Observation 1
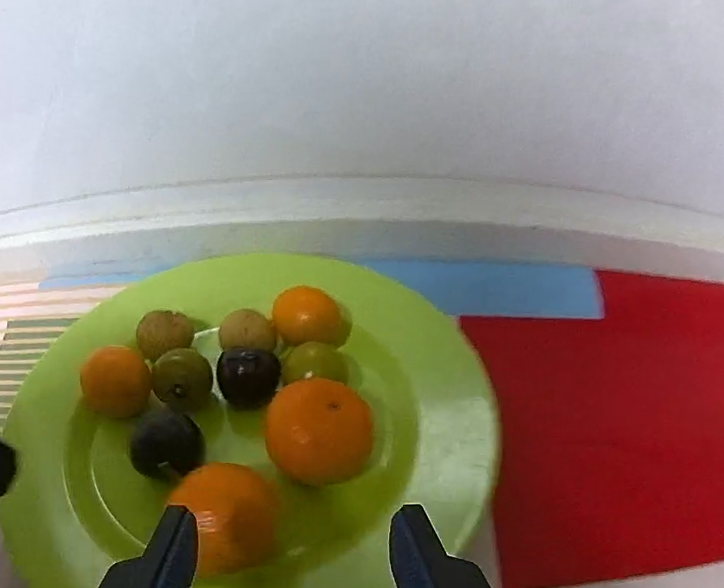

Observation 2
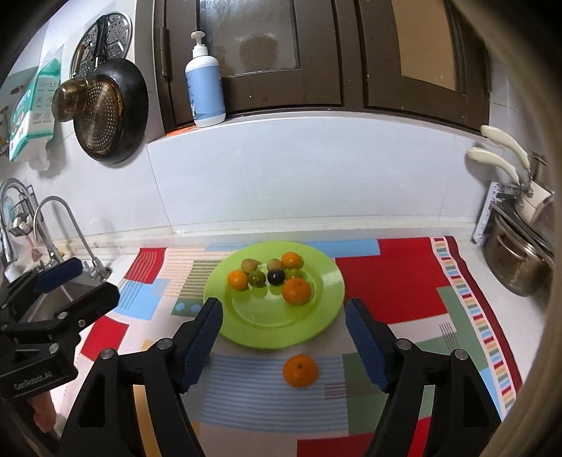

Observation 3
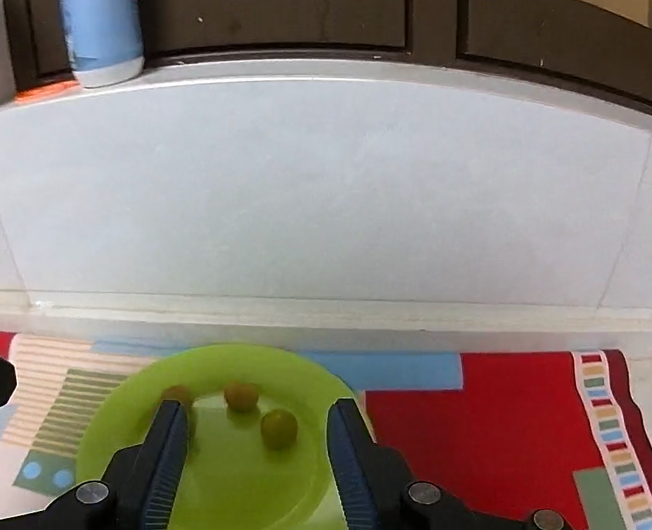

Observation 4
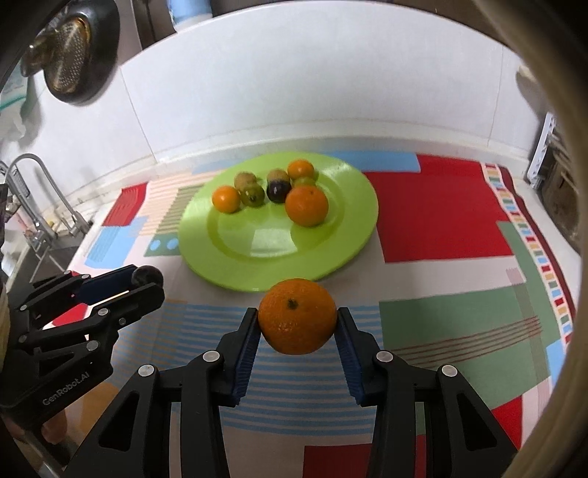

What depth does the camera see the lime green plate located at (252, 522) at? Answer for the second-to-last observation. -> around 24.7 cm
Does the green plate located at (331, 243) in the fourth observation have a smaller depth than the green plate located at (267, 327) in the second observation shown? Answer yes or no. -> yes
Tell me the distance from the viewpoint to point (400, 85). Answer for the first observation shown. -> around 24.2 cm
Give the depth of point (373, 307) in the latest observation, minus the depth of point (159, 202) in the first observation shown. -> -10.7 cm
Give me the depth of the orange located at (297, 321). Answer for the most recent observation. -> around 9.3 cm
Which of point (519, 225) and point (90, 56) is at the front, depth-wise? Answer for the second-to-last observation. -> point (90, 56)
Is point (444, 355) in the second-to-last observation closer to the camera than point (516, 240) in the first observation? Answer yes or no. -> no
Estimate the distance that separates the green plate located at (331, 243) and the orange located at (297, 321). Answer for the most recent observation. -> around 11.4 cm
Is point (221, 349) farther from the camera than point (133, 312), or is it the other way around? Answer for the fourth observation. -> point (133, 312)
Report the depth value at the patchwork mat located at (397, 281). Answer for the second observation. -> around 32.7 cm
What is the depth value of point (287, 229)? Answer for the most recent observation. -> around 22.6 cm
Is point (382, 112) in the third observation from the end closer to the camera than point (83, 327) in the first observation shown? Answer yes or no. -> no
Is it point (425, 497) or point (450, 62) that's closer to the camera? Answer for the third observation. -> point (425, 497)
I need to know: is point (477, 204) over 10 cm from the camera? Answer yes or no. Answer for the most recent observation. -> yes
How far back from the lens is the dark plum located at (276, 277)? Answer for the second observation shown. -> around 33.5 cm
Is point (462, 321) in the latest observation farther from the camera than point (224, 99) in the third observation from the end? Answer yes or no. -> no
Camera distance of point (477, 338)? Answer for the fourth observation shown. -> around 13.3 cm
